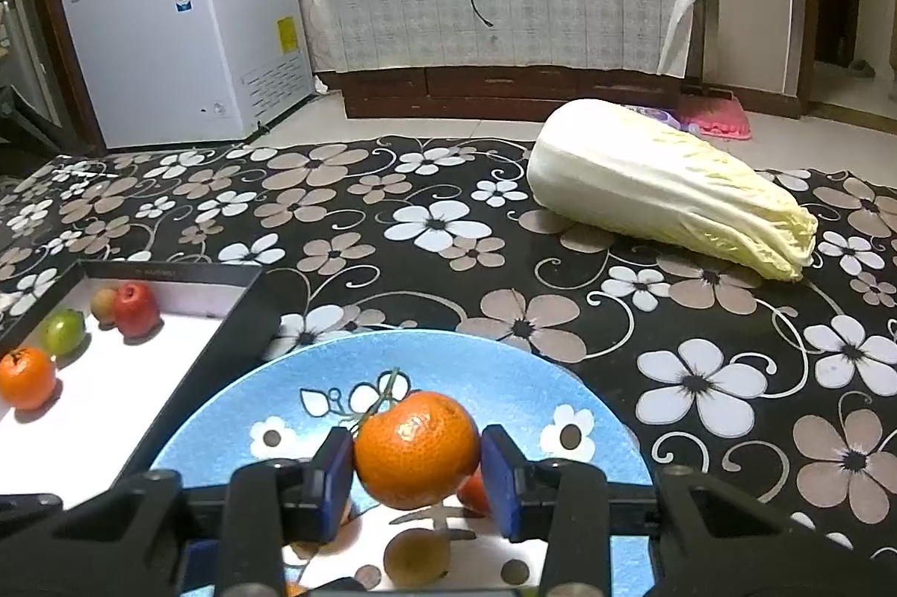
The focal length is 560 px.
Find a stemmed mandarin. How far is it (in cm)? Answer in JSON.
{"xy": [417, 448], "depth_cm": 13.3}
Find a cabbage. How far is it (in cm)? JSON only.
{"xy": [674, 195], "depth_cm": 31.4}
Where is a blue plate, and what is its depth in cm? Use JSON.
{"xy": [226, 423], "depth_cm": 24.4}
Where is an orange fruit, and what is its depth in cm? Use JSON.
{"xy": [25, 377], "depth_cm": 28.2}
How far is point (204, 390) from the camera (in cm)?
25.8
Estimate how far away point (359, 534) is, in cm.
21.4
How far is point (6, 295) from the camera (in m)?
0.42
